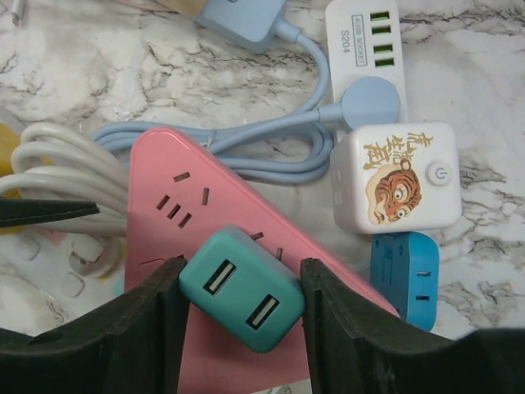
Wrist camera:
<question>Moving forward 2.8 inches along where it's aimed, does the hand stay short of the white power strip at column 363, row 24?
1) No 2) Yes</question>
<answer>2)</answer>
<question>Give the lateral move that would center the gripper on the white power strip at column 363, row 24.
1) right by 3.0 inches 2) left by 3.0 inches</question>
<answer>1)</answer>
